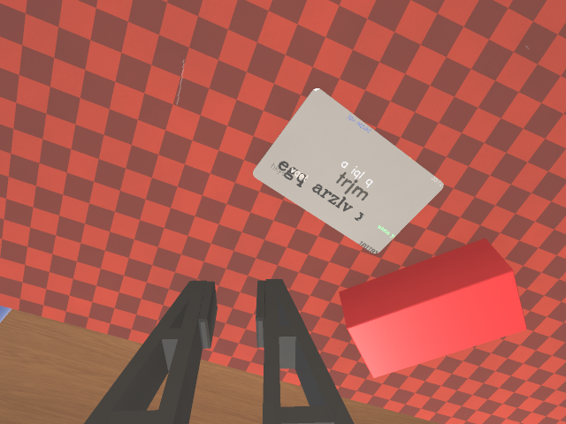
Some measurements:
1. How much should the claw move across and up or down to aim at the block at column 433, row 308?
9.2 cm to the right and 7.7 cm down.
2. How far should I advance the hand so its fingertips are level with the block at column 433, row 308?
7.5 cm.
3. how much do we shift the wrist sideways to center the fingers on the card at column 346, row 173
4.7 cm to the right.
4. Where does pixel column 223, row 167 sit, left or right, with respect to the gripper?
Left.
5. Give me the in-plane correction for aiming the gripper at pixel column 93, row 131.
7.6 cm to the left and 0.9 cm up.
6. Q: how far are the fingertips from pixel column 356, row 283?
14.8 cm.
